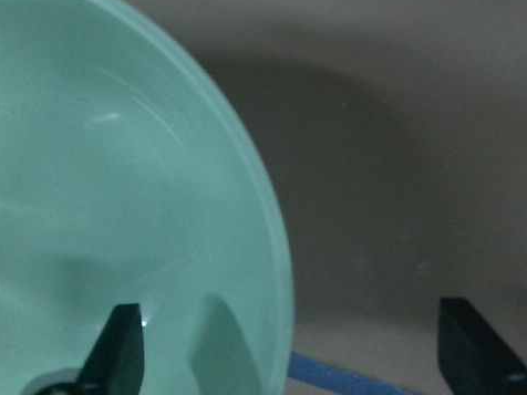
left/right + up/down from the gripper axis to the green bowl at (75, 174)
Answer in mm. 69 mm to the left; 42 mm up
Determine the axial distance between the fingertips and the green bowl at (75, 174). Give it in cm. 1.3 cm
